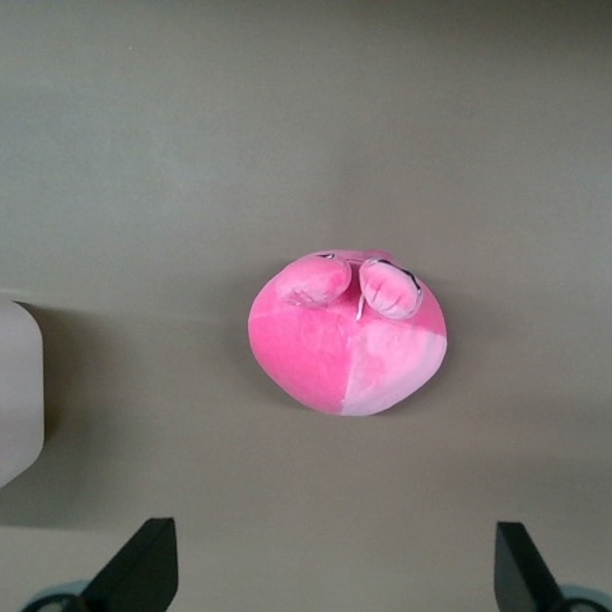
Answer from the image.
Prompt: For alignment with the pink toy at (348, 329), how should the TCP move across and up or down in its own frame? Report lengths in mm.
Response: 11mm to the left / 33mm up.

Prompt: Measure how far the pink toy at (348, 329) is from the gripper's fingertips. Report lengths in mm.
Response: 293mm.

